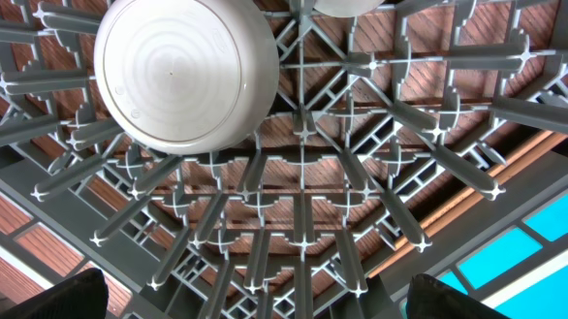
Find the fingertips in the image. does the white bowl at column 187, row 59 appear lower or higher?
higher
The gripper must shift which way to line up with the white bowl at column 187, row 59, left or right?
left
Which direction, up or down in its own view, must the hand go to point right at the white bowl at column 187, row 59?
up
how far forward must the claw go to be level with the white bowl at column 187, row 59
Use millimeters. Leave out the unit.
113
